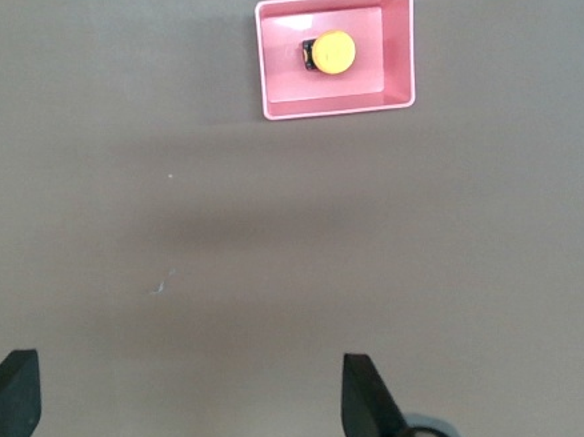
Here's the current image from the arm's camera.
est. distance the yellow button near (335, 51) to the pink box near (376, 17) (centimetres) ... 10
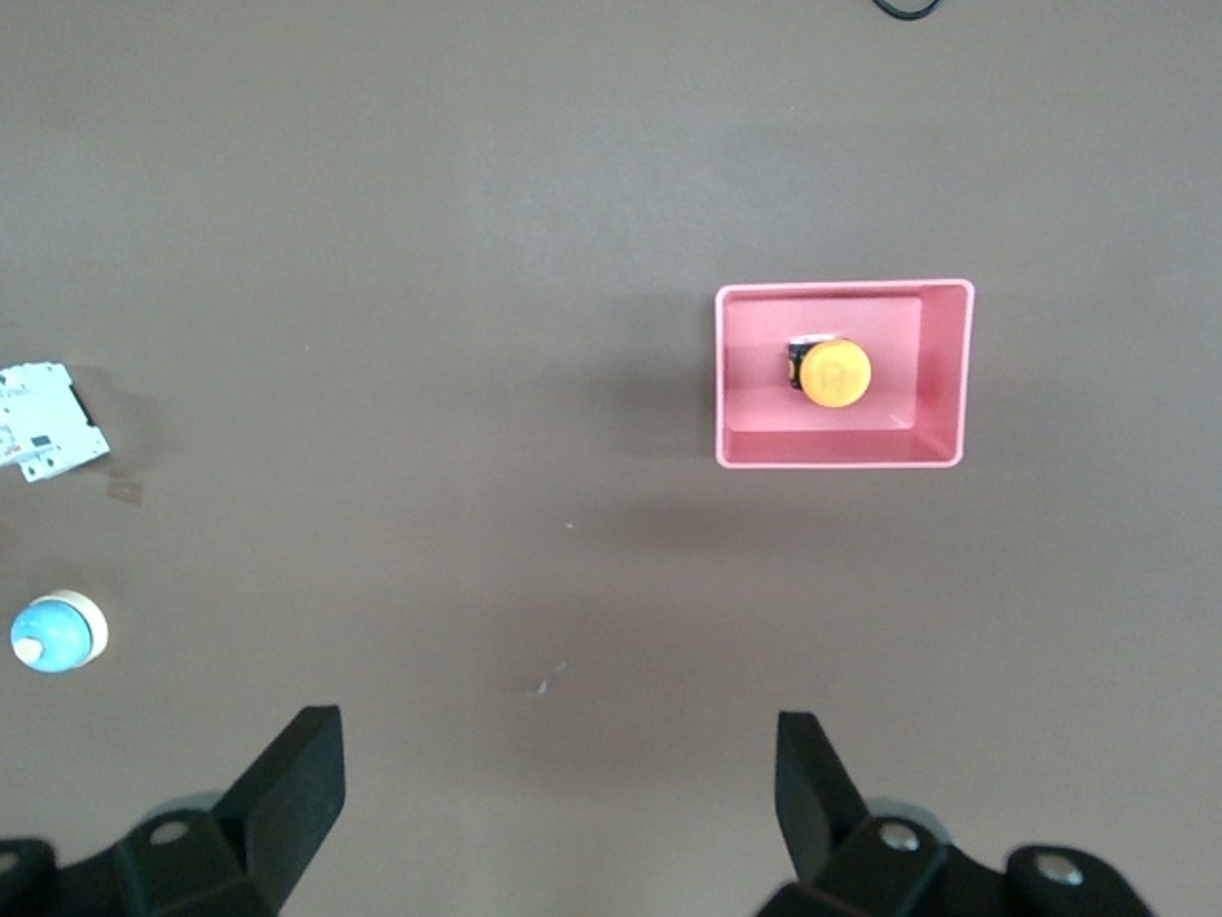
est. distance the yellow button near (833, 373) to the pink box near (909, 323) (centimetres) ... 10
